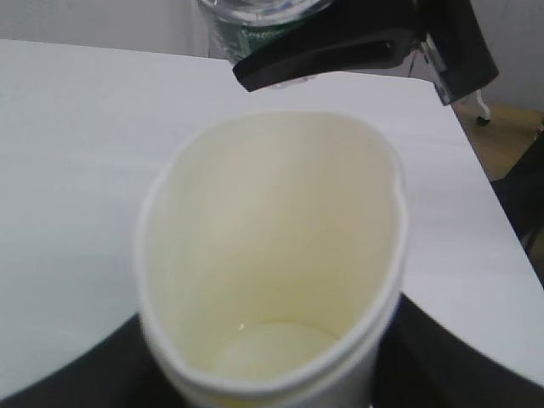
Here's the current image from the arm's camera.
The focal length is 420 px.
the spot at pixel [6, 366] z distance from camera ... 19 cm
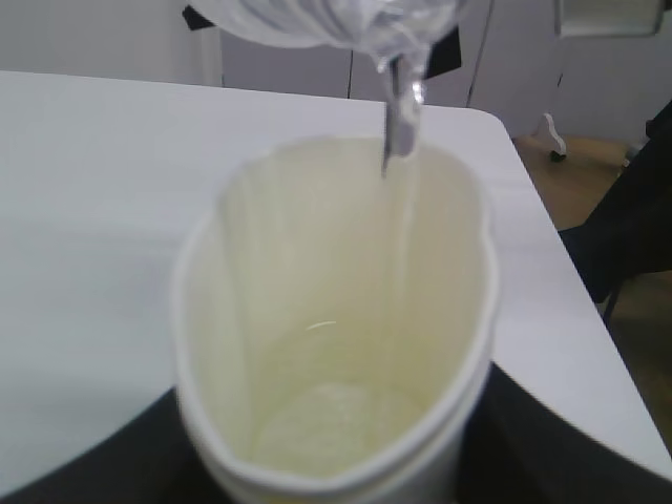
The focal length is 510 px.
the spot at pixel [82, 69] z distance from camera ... 81 cm
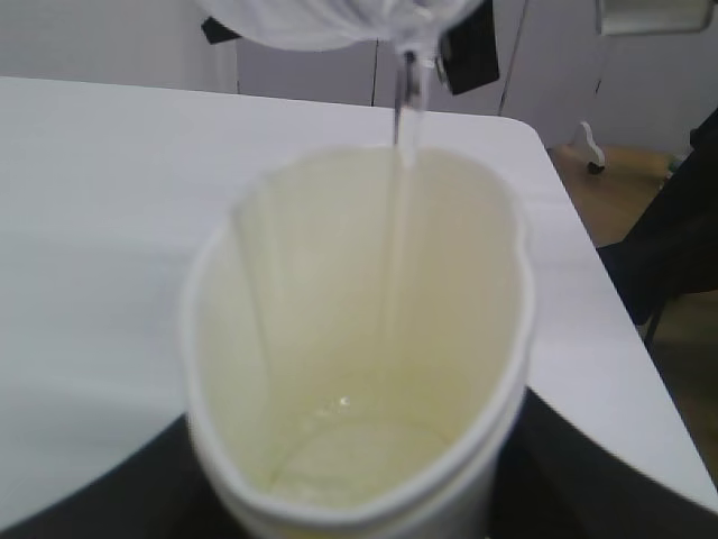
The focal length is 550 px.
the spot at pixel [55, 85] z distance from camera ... 47 cm
